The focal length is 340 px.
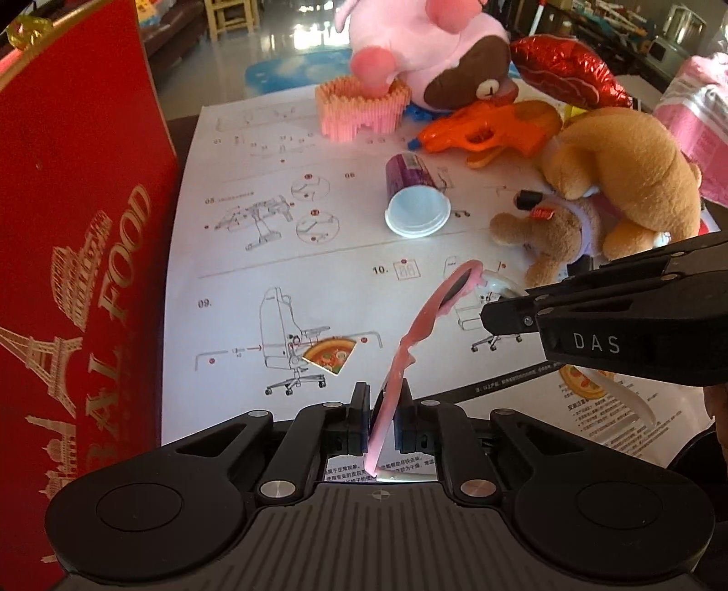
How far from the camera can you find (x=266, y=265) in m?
0.262

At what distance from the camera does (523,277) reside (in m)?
0.250

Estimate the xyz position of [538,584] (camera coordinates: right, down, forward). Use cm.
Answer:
(2.5, 4.2, 3.2)

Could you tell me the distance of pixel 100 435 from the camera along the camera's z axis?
0.535ft

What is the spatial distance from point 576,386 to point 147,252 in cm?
36.1

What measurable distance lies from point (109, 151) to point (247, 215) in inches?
5.49

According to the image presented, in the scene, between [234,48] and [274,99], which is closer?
[274,99]

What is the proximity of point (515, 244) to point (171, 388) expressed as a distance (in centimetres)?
27.7

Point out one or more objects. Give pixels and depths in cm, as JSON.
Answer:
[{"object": "orange toy gun", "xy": [482, 128], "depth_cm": 29.5}, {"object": "pink block basket", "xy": [359, 105], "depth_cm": 29.8}, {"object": "pizza-slice card", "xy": [329, 357], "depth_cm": 22.4}, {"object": "tipped purple cup", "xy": [417, 199], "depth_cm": 25.1}, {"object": "sheet", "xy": [272, 282], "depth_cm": 25.4}, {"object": "tan plush", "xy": [628, 172], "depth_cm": 17.3}]

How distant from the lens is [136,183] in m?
0.231

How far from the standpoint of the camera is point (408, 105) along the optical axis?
13.29 inches

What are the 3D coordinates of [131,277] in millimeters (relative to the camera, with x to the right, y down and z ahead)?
(-186, -16, 228)

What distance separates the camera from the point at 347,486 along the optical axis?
61 millimetres

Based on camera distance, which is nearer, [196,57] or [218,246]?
[218,246]

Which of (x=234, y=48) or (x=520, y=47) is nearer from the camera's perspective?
(x=520, y=47)

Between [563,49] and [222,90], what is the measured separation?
5.416 ft

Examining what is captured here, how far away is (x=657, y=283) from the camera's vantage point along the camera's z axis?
0.281ft

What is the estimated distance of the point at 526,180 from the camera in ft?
1.032
